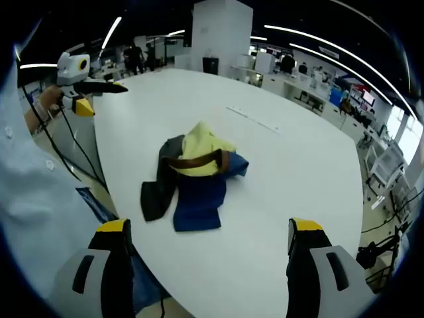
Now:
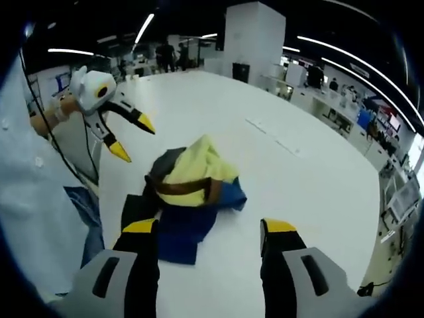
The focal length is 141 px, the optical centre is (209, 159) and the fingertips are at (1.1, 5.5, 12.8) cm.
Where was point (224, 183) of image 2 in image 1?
[230, 153]
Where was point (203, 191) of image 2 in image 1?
[215, 161]
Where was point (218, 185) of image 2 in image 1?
[227, 155]
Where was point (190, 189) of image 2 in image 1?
[204, 162]
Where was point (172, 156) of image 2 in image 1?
[174, 143]
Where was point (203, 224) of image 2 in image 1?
[216, 192]
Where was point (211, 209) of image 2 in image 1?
[221, 177]
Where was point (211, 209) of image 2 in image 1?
[221, 178]
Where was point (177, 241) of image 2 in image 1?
[198, 210]
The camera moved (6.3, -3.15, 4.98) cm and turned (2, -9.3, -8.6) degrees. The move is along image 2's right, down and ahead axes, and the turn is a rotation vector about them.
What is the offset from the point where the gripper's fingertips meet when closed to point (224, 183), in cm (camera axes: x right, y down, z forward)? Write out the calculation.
Match in image 1: (230, 153)
Lens distortion: small
With the camera's turn undone = (230, 153) rotated by (-2, 9.3, 8.6) degrees = (254, 163)
Disparity in x = 254 - 224 = 30 px
Pixels from centre = 254 - 209 = 45 px
Depth = (focal length * move right - pixels from centre * move ahead) / disparity = (141 * 6.3 - 45 * 4.98) / 30 = (888.3 - 224.1) / 30 = 664.2 / 30 = 22.1 cm
Right of the camera = (x - centre x) * depth / focal length = (224 - 209) * 22.1 / 141 = 2.4 cm
Down from the camera = (y - centre y) * depth / focal length = (183 - 159) * 22.1 / 141 = 3.8 cm
Offset = (right, down, depth) - fingertips = (2.4, 3.8, 22.1) - (1.1, 5.5, 12.8) = (1.3, -1.7, 9.3) cm
Would the fingertips close on that exact spot? no
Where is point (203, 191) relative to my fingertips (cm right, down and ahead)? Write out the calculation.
Match in image 1: (215, 161)
Lens distortion: small
With the camera's turn undone = (215, 161) rotated by (-2, 9.3, 8.6) degrees = (237, 169)
Disparity in x = 237 - 203 = 34 px
Pixels from centre = 237 - 209 = 28 px
Depth = (focal length * move right - pixels from centre * move ahead) / disparity = (141 * 6.3 - 28 * 4.98) / 34 = (888.3 - 139.44) / 34 = 748.86 / 34 = 22.0 cm
Right of the camera = (x - centre x) * depth / focal length = (203 - 209) * 22.0 / 141 = -0.9 cm
Down from the camera = (y - centre y) * depth / focal length = (191 - 159) * 22.0 / 141 = 5.0 cm
Offset = (right, down, depth) - fingertips = (-0.9, 5.0, 22.0) - (1.1, 5.5, 12.8) = (-2.0, -0.5, 9.2) cm
Would the fingertips close on that exact spot? no
